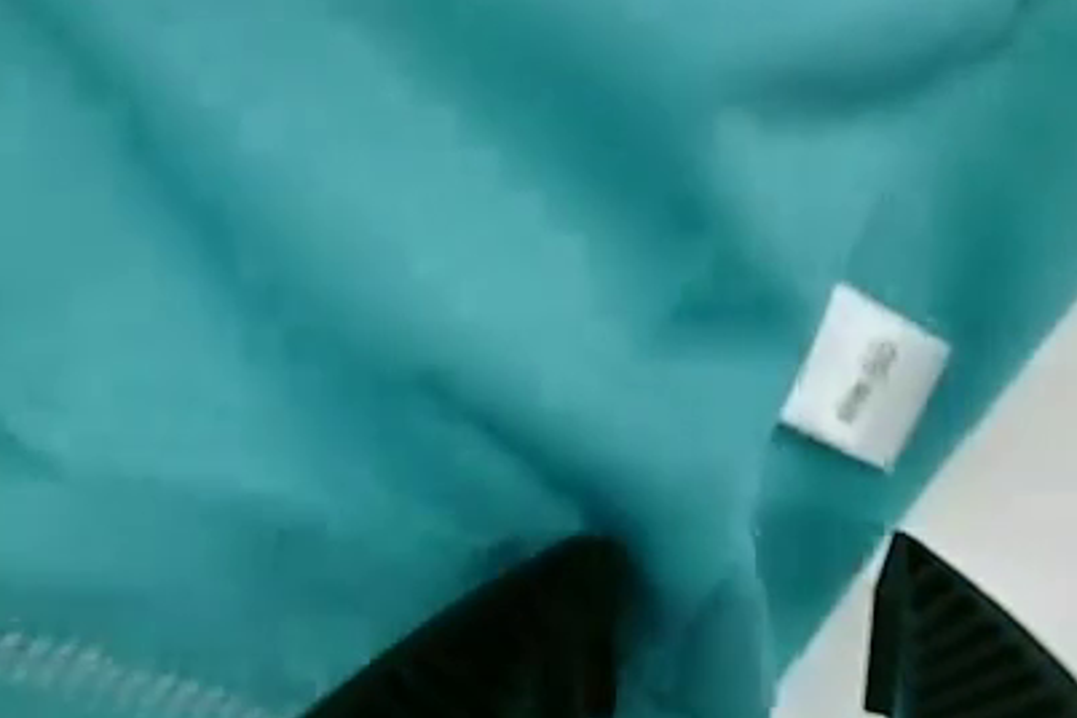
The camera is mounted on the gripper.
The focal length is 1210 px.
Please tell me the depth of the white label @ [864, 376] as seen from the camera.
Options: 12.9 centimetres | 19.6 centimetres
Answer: 12.9 centimetres
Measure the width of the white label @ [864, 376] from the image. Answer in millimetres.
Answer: 14 millimetres
